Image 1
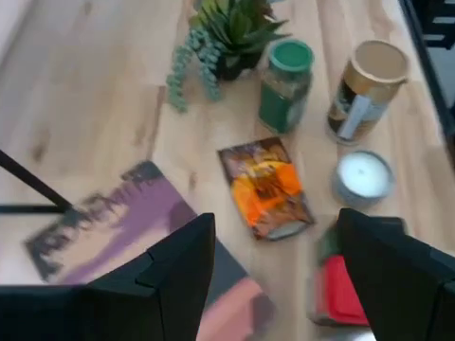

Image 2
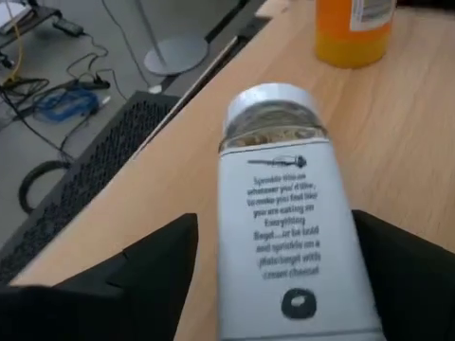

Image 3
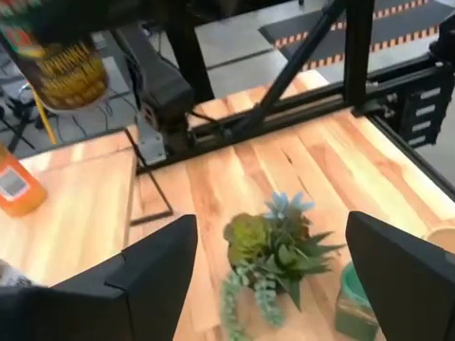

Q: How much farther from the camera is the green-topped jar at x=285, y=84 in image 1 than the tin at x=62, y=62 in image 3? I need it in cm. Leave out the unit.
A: 12.2
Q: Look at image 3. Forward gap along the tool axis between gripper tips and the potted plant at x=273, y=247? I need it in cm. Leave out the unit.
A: 19.1
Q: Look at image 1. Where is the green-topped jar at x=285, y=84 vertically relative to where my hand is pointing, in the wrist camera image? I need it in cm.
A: 3.4 up
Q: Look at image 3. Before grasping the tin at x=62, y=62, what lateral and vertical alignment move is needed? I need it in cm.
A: 12.6 to the left, 5.6 up
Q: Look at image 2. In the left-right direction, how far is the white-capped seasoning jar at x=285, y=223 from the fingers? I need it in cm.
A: 0.1 to the right
